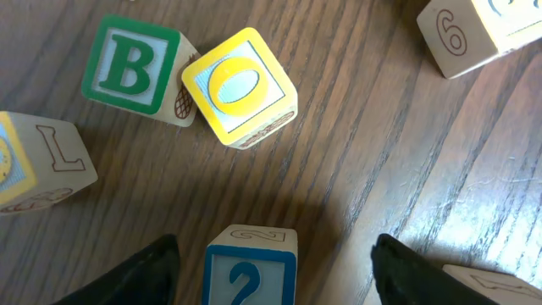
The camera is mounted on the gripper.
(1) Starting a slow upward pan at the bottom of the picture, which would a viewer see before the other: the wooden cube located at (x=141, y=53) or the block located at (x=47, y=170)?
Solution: The block.
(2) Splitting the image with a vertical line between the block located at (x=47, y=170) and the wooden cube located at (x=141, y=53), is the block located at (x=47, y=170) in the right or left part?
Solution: Left.
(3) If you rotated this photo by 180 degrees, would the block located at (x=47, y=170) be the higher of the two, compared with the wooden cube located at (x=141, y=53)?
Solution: Yes.
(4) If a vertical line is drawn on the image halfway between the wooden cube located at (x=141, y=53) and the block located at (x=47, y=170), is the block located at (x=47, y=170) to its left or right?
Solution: Left.
